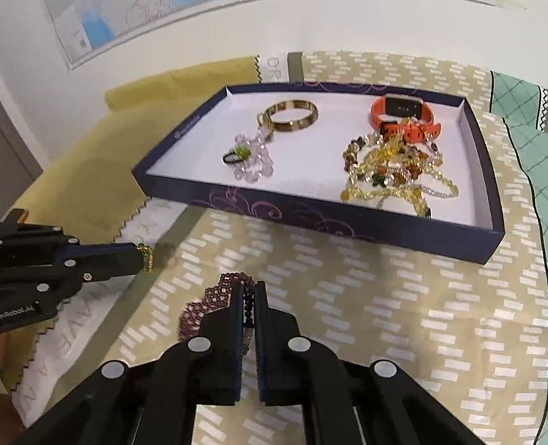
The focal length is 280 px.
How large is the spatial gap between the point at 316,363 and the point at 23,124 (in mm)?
1573

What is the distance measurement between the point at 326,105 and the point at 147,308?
0.272 meters

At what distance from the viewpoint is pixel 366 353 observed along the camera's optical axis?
128mm

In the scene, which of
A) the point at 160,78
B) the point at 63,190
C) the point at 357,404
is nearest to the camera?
the point at 357,404

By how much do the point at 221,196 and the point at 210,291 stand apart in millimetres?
79

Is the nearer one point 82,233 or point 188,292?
point 188,292

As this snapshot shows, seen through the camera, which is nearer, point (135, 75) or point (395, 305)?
point (395, 305)

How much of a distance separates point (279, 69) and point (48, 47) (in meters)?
0.738

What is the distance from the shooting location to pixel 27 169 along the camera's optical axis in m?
0.987

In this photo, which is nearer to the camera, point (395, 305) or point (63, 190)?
point (395, 305)

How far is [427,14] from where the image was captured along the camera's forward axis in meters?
0.240

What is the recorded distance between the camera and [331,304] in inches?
5.96

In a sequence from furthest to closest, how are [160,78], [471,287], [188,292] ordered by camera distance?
[160,78], [188,292], [471,287]

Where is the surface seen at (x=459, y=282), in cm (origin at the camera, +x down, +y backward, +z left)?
(3.6, -13.9, -11.4)

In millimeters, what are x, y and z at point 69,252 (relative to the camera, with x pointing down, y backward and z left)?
(19, -140, 128)

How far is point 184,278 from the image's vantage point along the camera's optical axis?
182mm

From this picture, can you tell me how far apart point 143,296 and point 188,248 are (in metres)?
0.049

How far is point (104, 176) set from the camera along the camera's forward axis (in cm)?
30.9

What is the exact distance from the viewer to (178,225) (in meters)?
0.219

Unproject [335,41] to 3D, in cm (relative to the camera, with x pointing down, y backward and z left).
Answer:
(-25.2, -32.5, -9.3)

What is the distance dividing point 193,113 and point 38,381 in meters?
0.316

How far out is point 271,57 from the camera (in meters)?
0.362

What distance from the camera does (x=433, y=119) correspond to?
242mm
